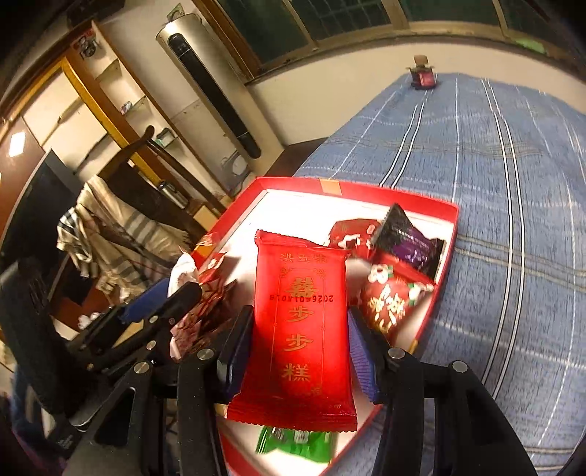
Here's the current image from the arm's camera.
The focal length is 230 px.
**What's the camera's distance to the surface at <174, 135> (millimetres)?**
It's 1432 millimetres away.

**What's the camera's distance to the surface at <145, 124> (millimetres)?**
It's 1301 millimetres away.

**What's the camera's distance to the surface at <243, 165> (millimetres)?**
It's 2093 millimetres away.

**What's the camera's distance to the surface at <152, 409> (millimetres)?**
It's 47 millimetres away.

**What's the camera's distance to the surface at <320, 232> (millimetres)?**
It's 227 millimetres away.

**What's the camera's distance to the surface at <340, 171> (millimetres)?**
It's 284 millimetres away.

